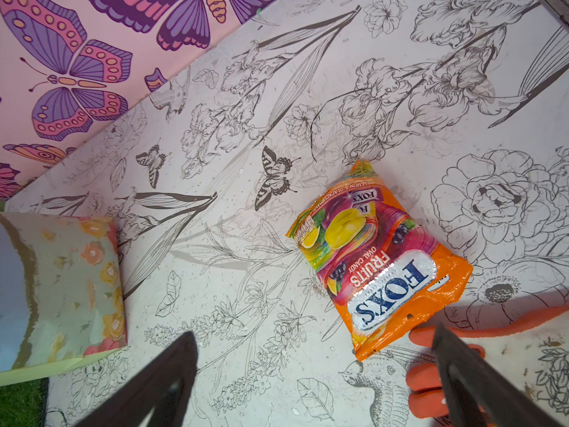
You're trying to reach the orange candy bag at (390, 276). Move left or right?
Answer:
Right
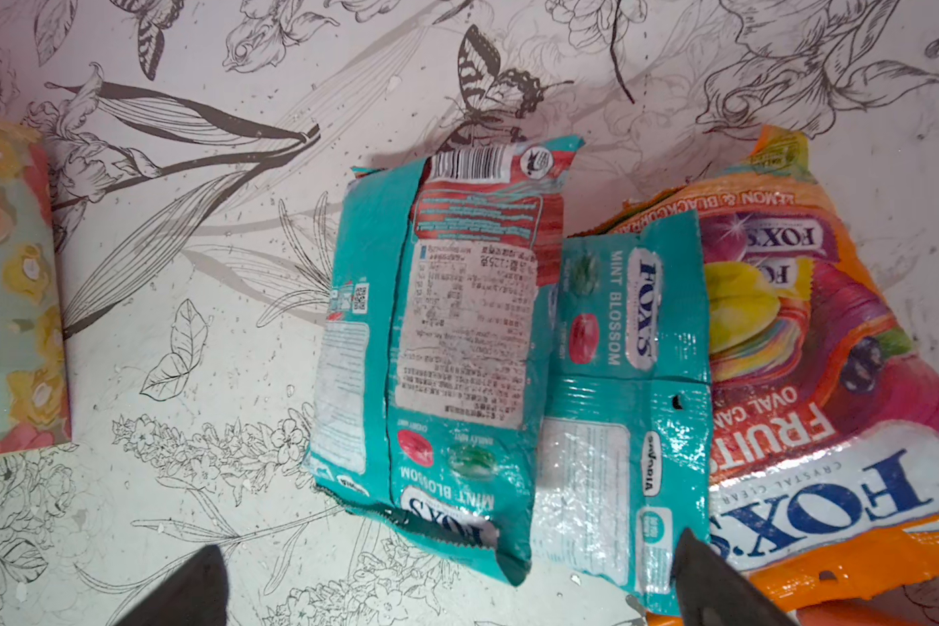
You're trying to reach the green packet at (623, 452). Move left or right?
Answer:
Right
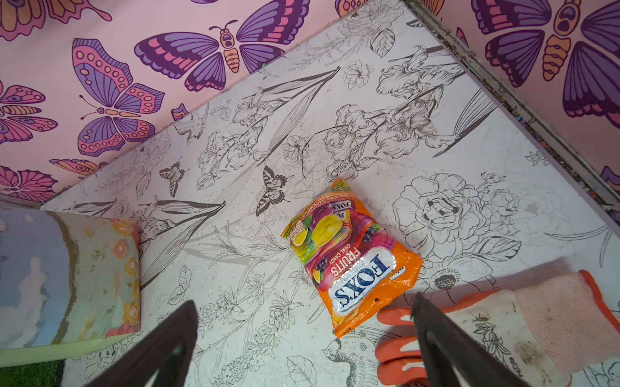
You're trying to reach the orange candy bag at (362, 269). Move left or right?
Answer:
Right
